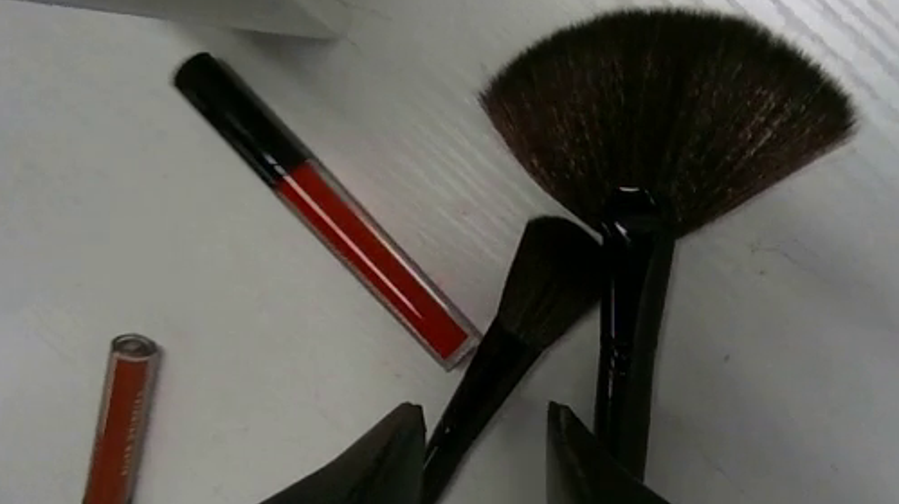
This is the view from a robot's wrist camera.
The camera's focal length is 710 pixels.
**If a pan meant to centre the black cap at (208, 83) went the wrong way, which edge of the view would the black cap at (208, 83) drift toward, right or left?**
left

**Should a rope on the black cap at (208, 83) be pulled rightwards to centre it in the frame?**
yes

